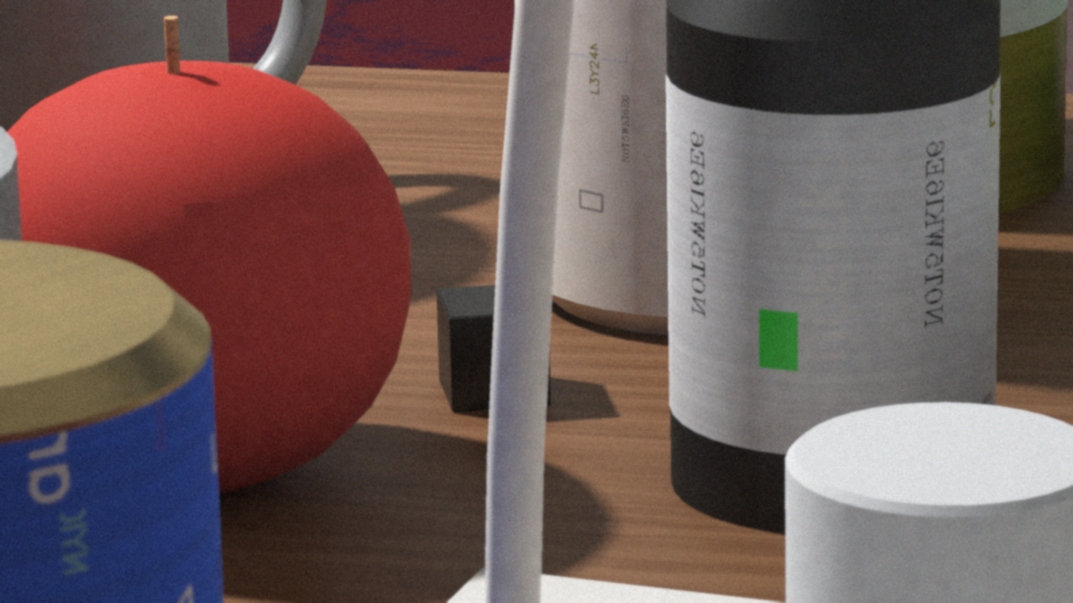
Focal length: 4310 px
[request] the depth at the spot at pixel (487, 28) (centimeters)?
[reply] Maybe 386.6 cm.
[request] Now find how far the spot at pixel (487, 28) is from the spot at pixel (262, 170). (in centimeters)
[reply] Approximately 312.1 cm.
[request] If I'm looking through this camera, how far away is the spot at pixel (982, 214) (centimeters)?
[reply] Looks like 75.7 cm.
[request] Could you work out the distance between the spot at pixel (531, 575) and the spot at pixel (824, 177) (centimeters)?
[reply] roughly 19.2 cm
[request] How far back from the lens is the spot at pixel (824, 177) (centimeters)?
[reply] Its depth is about 74.1 cm.
